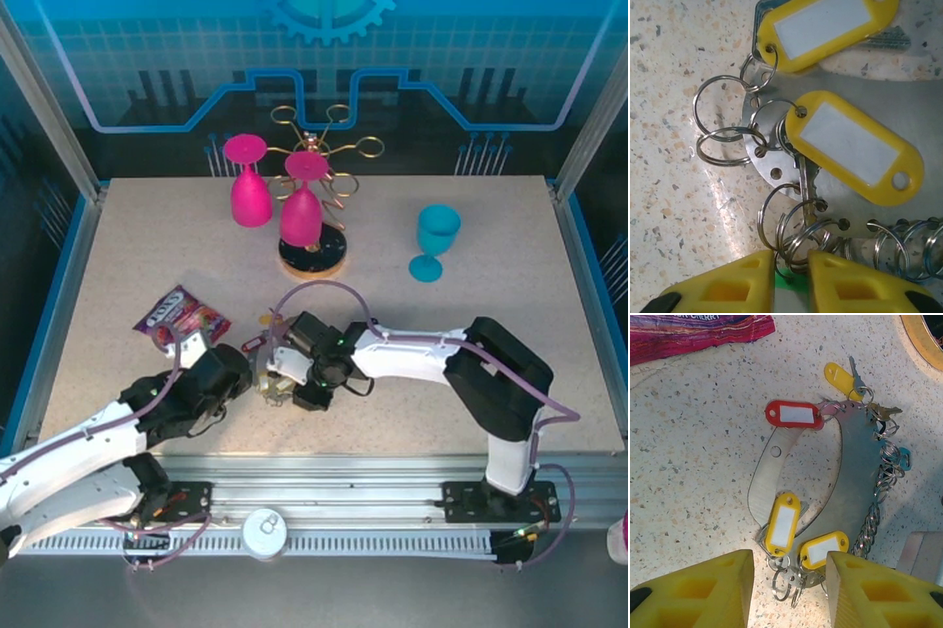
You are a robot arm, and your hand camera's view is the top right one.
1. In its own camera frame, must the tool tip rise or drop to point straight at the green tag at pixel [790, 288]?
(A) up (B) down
(B) down
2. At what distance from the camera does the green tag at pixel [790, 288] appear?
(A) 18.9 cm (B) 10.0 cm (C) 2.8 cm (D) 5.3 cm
(B) 10.0 cm
